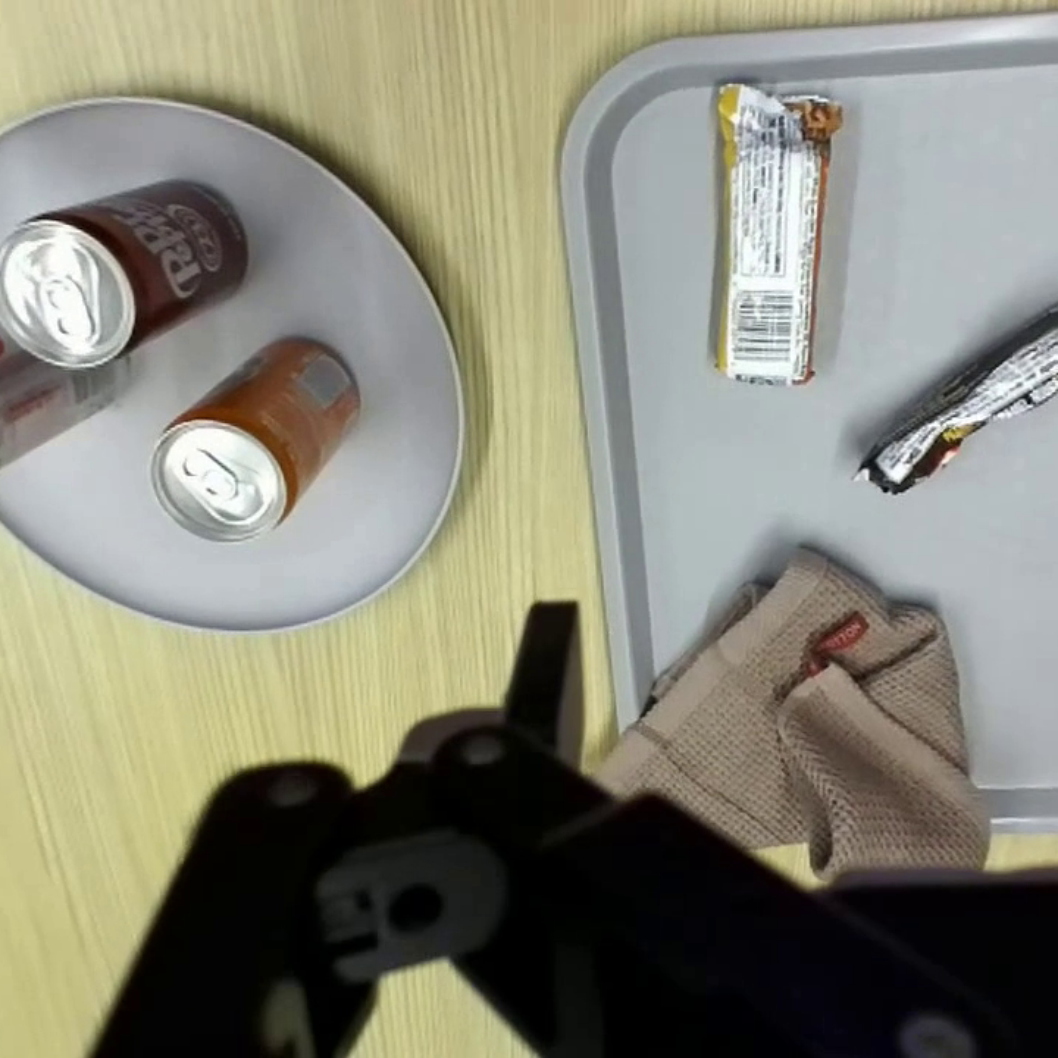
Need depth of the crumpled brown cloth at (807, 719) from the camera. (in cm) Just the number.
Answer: 54.2
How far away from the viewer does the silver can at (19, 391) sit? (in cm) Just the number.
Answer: 43.8
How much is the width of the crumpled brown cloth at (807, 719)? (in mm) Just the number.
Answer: 162
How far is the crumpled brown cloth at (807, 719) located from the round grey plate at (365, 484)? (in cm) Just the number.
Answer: 25.2
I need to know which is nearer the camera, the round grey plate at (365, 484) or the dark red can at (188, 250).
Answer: dark red can
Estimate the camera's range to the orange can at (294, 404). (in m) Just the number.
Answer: 0.452
